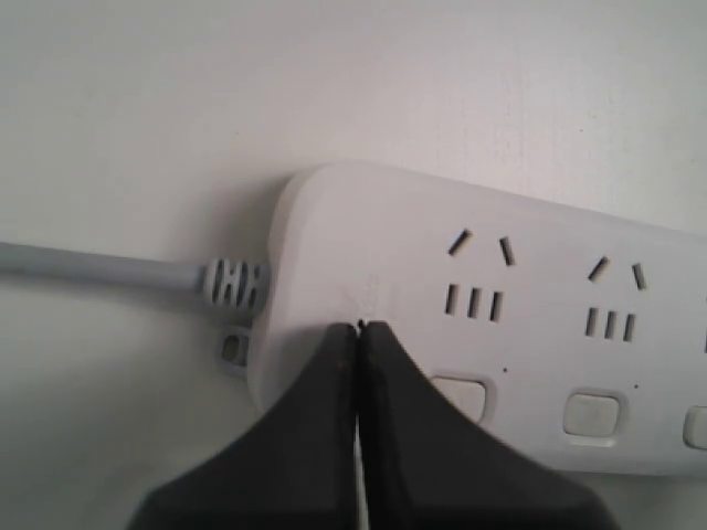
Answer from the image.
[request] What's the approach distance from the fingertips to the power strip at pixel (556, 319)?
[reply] about 0.024 metres
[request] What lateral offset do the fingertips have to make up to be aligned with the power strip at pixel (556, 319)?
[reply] 0.051 metres to the right
